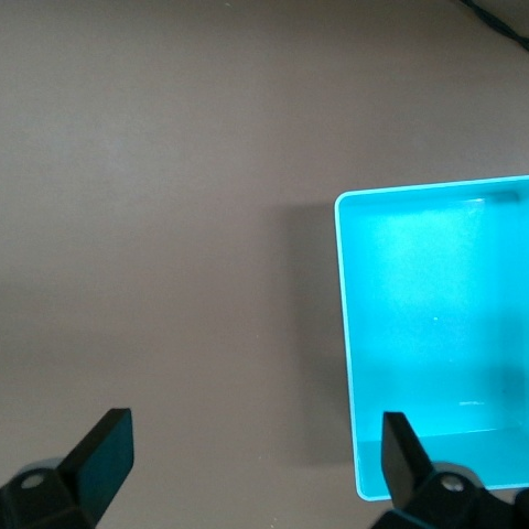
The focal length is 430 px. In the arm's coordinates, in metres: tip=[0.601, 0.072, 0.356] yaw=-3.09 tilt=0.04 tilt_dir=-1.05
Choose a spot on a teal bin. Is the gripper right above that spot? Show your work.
Teal bin: at (464, 272)
Going straight down, the gripper lands at: (283, 292)
Offset right in the picture ≈ 0.219 m
Offset up in the picture ≈ 0.022 m
Picture right, in the arm's axes = (cos(yaw), sin(yaw)) = (cos(-3.09), sin(-3.09)) = (-0.999, -0.052)
Picture up, in the arm's axes = (-sin(yaw), cos(yaw)) = (0.052, -0.999)
Move = offset right · picture right + offset up · picture up = 0.219 · (-0.999, -0.052) + 0.022 · (0.052, -0.999) = (-0.218, -0.033) m
Goal = tip + move = (0.601, 0.072) + (-0.218, -0.033) = (0.383, 0.039) m
Length of the move = √((-0.218)² + (-0.033)²) = 0.220 m
Lined up (within 0.02 m)? 0.220 ≥ 0.02, so no
